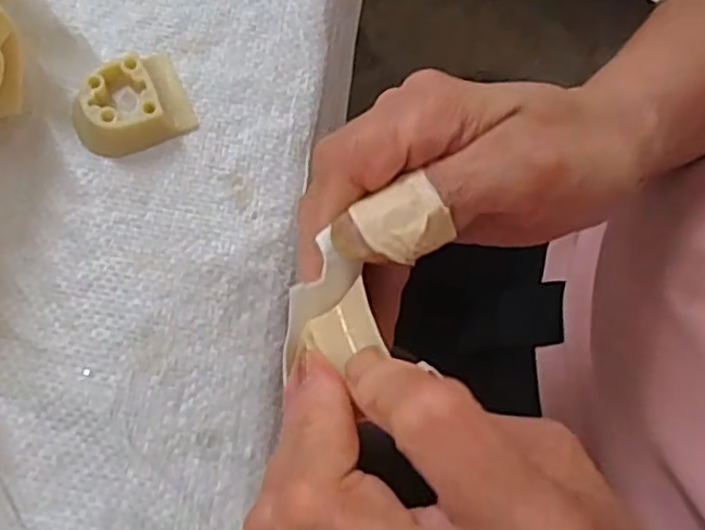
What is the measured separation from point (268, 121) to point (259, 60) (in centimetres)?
2.9

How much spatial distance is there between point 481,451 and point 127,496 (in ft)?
0.488

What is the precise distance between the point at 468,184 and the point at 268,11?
0.504 feet

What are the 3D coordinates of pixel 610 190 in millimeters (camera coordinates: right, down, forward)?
(71, -22, 195)

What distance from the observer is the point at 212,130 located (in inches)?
10.84

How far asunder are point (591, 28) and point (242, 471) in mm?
1114

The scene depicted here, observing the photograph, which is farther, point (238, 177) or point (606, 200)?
point (238, 177)

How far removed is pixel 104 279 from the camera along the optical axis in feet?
0.847

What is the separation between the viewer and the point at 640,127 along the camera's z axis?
21.6cm

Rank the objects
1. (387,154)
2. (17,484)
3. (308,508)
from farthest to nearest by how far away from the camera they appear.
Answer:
(17,484), (387,154), (308,508)

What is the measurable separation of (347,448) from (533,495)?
0.133 ft

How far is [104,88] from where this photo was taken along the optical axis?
25.8 cm

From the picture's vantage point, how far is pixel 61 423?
0.809 ft

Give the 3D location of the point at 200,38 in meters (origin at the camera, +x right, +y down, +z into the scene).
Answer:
(-0.067, -0.100, 0.283)

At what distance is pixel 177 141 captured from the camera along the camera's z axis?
0.272 m

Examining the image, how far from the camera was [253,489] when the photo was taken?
250 mm

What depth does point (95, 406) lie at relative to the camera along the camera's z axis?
0.816 feet

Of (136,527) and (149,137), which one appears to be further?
(149,137)

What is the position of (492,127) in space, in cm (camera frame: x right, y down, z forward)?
(3.8, -3.9, 18.8)

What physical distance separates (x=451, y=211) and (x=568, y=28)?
1094 mm

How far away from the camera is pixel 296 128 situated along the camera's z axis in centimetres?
28.1

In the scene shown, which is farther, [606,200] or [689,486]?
[689,486]

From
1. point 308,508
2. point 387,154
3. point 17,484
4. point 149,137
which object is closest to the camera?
point 308,508
